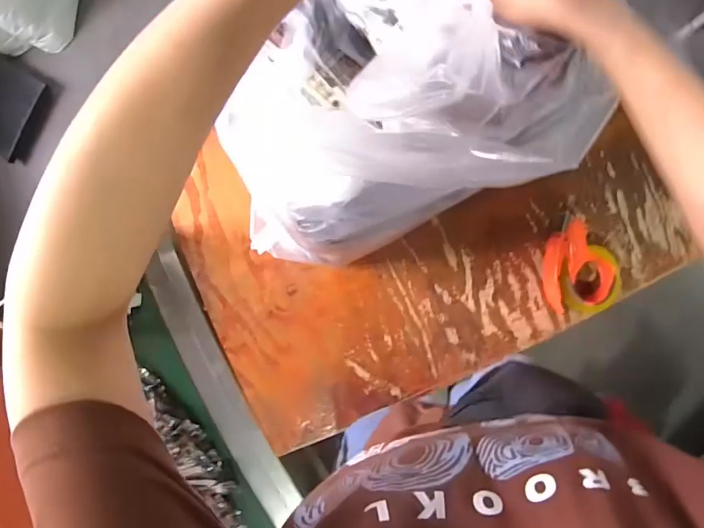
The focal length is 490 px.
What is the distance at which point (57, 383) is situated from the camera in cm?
16.9

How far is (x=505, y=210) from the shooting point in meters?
0.766

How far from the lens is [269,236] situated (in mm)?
745

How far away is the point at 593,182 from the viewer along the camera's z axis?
763mm

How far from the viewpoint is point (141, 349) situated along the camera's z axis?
2.594ft

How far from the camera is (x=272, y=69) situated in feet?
1.519

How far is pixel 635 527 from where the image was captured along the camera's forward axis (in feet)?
0.570

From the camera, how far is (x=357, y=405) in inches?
30.68

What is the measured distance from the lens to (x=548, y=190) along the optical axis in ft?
2.514
